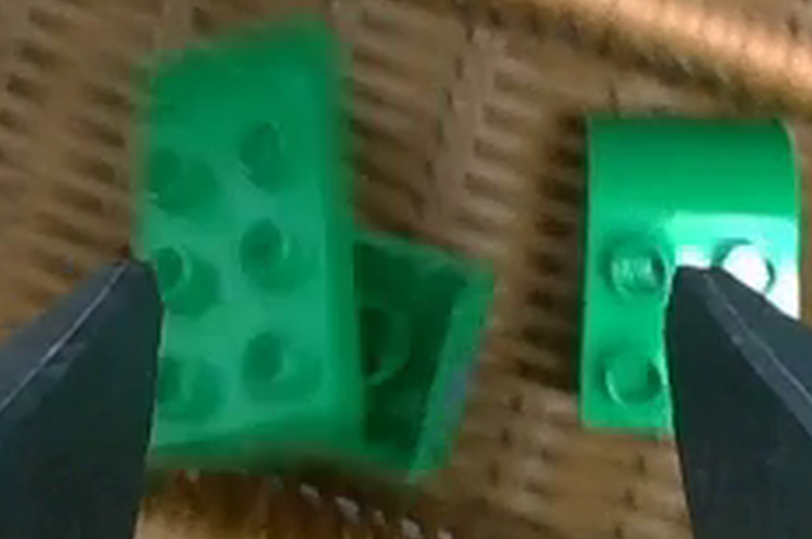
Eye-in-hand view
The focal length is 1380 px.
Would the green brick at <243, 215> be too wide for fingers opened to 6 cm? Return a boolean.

false

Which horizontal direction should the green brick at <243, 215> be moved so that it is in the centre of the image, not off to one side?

right

